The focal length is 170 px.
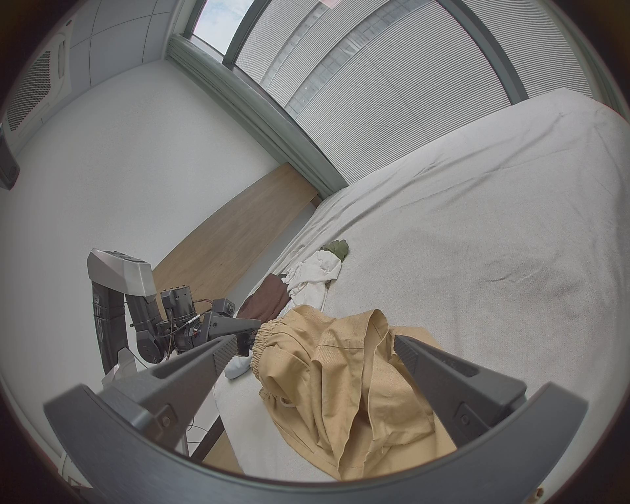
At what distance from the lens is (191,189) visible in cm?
91.2

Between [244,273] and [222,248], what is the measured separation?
0.630ft

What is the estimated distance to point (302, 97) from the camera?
101.0cm

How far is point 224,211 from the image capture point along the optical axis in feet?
3.185

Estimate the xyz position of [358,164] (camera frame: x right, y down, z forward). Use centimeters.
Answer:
(33.3, -66.8, 118.3)

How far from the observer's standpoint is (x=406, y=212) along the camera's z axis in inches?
17.29

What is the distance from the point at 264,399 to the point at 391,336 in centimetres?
28.3

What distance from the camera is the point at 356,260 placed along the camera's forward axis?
1.486ft

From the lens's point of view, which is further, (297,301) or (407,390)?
(297,301)

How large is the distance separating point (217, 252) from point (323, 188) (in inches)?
37.92

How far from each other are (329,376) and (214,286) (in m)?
0.881

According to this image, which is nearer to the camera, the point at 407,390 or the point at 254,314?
the point at 407,390

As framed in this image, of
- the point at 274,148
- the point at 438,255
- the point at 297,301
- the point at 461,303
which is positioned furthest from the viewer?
the point at 274,148

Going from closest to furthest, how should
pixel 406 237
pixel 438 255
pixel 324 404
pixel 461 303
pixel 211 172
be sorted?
pixel 324 404, pixel 461 303, pixel 438 255, pixel 406 237, pixel 211 172

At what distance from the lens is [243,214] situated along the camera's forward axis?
3.390 ft

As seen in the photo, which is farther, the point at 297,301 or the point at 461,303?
the point at 297,301

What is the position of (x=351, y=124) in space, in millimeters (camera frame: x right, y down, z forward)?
(256, -899, 1001)

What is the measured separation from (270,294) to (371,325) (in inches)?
17.40

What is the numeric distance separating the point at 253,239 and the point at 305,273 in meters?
0.668

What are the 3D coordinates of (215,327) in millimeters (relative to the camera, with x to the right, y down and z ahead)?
(-129, 96, 191)

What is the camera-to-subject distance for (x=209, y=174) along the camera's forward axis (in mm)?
1001

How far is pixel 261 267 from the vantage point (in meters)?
1.053

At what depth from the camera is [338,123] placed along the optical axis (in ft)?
3.406
